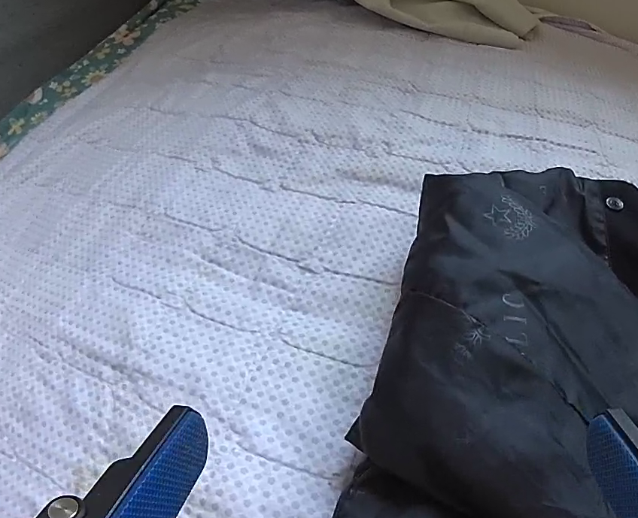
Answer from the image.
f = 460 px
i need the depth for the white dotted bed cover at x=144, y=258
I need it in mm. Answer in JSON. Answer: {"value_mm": 334}
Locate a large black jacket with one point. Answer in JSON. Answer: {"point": [594, 371]}
